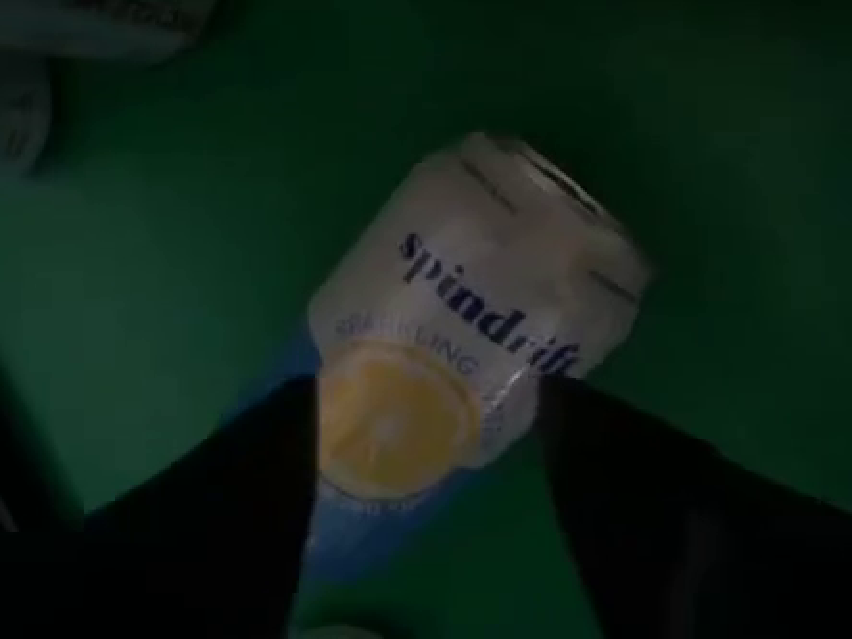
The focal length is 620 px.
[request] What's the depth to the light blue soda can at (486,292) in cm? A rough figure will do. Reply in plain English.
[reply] The range from the camera to the light blue soda can at (486,292) is 13 centimetres.
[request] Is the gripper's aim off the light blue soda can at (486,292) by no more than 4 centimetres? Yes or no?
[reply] yes
